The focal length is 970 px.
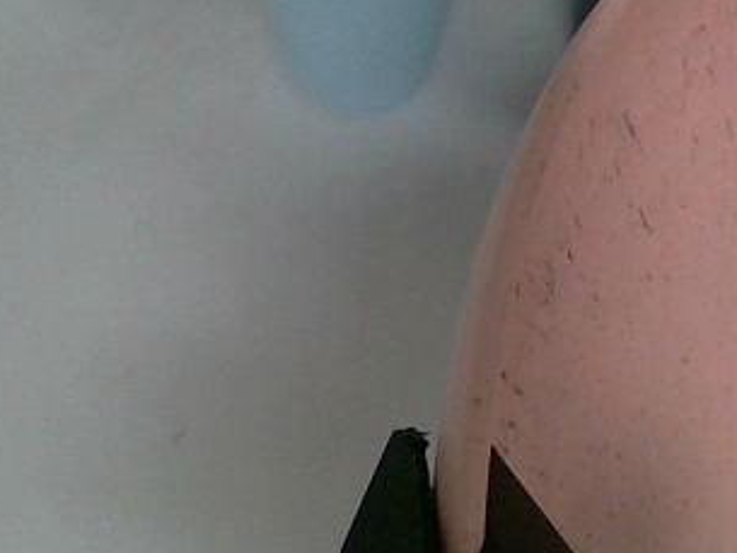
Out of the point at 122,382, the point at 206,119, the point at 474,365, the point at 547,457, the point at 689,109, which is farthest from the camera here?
the point at 206,119

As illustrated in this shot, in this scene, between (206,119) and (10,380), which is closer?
(10,380)

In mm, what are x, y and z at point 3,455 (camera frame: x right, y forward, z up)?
(-110, 289, -54)

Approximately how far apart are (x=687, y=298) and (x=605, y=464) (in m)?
0.029

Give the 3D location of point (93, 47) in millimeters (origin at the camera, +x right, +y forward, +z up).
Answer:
(-105, 358, 87)

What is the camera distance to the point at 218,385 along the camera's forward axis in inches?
11.79

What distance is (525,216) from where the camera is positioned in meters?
0.095

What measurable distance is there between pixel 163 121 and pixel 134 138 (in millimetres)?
12

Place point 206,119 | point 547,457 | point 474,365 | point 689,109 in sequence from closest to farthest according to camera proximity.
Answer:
1. point 474,365
2. point 547,457
3. point 689,109
4. point 206,119

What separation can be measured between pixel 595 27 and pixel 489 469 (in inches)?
2.02

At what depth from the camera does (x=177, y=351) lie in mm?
304

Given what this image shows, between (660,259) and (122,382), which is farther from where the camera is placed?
(122,382)

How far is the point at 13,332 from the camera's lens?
0.307 meters

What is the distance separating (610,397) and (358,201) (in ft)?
0.685

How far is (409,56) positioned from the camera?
1.046 ft

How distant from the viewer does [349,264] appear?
319mm

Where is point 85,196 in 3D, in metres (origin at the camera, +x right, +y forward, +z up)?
(-0.098, 0.330, 0.028)

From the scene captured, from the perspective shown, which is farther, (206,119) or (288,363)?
(206,119)

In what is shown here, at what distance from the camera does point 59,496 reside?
11.16 inches

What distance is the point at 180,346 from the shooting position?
1.002ft

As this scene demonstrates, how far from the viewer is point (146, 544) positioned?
0.278m

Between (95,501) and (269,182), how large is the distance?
120 mm

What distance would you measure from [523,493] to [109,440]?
0.224 meters
